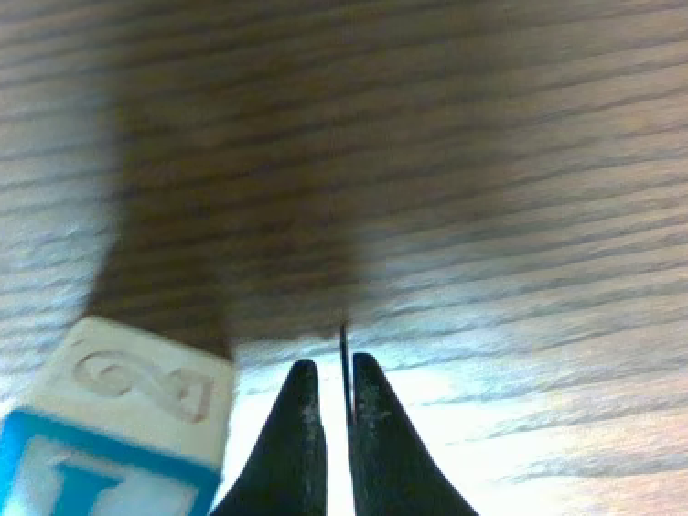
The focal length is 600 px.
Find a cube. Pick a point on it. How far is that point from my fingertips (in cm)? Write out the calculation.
Where the fingertips would meet: pixel (320, 412), depth: about 9.5 cm
Cube: pixel (110, 447), depth: about 8.2 cm
Ahead = object depth - fingertip depth = 8.2 - 9.5 = -1.3 cm
Right of the fingertips: about -2.9 cm
Down from the fingertips: about 0.0 cm
Total distance = sqrt(ahead^2 + right^2 + down^2) = sqrt((-1.3)^2 + (-2.9)^2 + 0.0^2) = 3.2 cm
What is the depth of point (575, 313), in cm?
11.1
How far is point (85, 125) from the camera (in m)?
0.10
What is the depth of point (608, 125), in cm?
10.4
